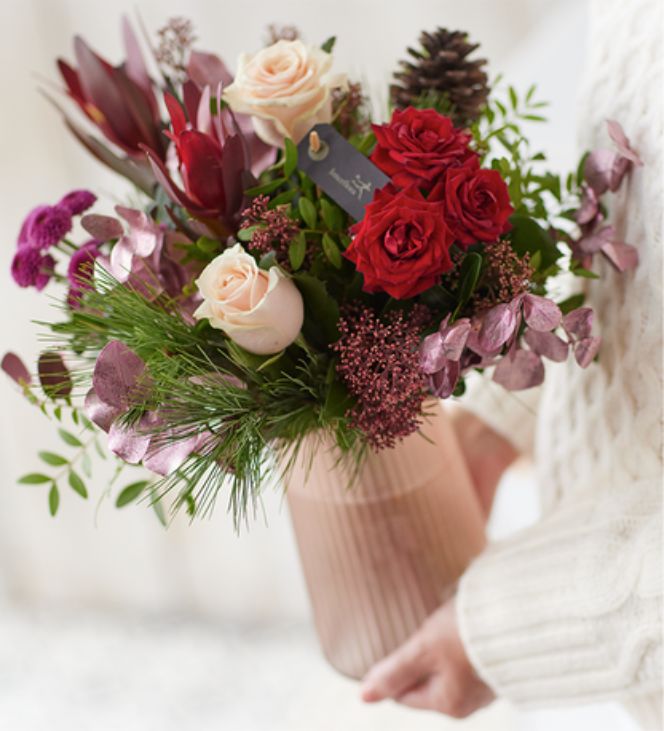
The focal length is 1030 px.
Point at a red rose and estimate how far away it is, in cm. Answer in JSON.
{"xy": [401, 243], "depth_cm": 51.3}
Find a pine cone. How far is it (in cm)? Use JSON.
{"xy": [442, 77], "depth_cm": 64.3}
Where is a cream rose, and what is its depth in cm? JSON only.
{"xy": [284, 90], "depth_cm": 56.7}
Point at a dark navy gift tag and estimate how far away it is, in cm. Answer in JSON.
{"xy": [340, 169], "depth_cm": 56.6}
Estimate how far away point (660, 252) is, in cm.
58.6
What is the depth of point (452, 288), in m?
0.563
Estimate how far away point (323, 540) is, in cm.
68.9
